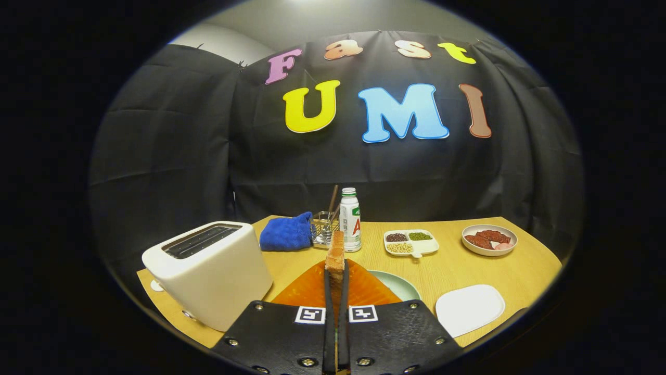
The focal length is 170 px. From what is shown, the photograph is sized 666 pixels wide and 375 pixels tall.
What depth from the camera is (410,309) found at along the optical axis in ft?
0.194

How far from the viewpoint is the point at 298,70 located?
2.335 ft

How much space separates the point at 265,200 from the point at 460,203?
965 millimetres

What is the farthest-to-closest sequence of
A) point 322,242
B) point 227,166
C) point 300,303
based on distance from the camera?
1. point 227,166
2. point 322,242
3. point 300,303

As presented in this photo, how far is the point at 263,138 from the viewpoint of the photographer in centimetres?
81.3

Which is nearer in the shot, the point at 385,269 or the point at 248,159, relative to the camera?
the point at 385,269

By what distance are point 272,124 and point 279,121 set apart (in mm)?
42

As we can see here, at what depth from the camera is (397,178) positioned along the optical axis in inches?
25.51

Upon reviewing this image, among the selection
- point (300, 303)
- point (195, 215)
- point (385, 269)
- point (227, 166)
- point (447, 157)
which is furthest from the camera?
point (227, 166)

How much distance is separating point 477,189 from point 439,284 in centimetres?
55.8

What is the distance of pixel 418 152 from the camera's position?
603 mm

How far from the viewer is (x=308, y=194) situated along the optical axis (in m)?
0.783

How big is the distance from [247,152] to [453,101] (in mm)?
1102

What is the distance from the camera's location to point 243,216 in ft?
3.088

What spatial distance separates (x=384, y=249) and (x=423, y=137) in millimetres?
502

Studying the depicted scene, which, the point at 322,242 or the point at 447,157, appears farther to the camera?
the point at 447,157

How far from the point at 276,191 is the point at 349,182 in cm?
38.7

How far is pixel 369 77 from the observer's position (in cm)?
60.7

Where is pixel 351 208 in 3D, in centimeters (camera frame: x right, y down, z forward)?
(3.7, 4.1, 43.9)

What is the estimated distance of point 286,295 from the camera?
0.264ft

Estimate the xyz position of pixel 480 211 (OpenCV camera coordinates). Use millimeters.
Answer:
(660, 92, 578)

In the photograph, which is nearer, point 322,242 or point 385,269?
point 385,269

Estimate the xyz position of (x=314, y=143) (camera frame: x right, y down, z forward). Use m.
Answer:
(-0.106, -0.264, 0.737)
